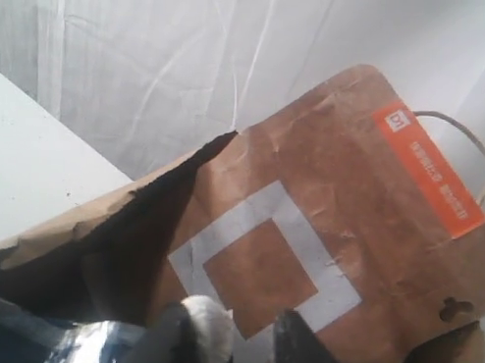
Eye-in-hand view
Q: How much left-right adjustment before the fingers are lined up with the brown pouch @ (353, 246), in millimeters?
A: From here, 54 mm right.
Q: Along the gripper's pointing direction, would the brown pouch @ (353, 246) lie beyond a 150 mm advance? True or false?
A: False
